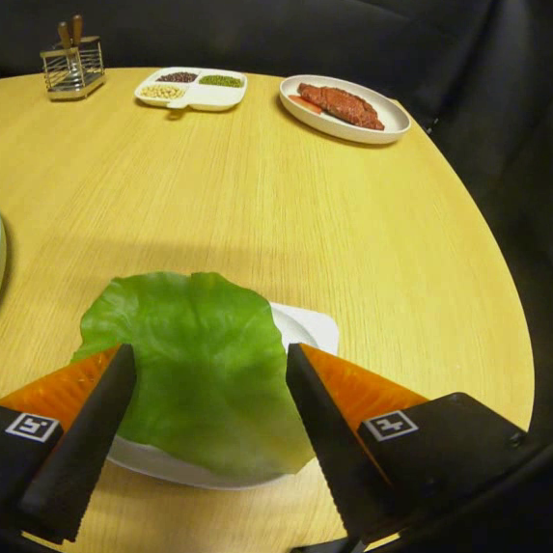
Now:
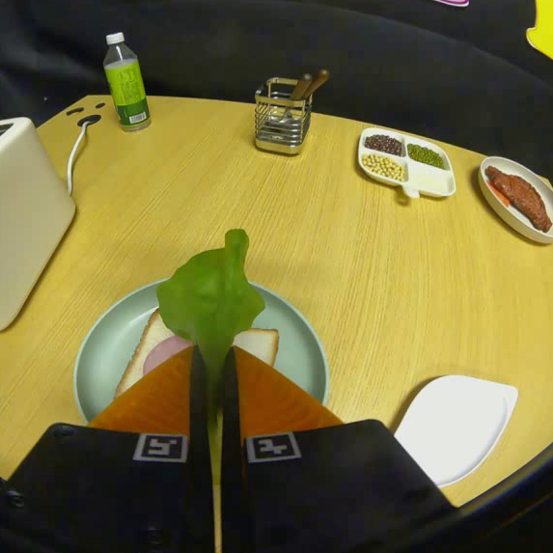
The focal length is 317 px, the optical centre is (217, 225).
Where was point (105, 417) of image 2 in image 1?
on the gripper
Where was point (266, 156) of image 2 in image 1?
[57, 104]
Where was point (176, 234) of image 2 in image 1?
out of view
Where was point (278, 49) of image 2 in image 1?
[90, 17]
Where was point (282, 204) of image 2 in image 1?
[47, 137]
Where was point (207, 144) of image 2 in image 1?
[13, 105]
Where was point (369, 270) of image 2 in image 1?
[104, 175]
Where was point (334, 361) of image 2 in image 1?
[38, 259]
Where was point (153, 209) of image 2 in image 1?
out of view
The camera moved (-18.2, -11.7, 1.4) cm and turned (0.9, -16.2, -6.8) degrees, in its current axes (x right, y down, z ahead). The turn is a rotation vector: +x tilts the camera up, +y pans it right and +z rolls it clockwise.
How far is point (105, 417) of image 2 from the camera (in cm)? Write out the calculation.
Same point in image 1: it moves with the camera, so can't triangulate
Depth ≈ 8.1 cm
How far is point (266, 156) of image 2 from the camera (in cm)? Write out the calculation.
Same point in image 1: (57, 104)
Lens distortion: too large to triangulate
Depth ≈ 48.1 cm
